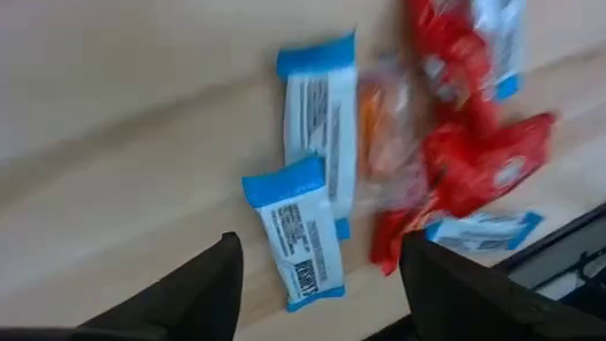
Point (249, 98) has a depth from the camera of 0.14 m.
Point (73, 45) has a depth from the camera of 0.11 m.
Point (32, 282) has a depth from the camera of 0.14 m.
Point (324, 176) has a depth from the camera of 0.16 m.
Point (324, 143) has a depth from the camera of 0.16 m.
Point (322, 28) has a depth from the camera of 0.14 m.
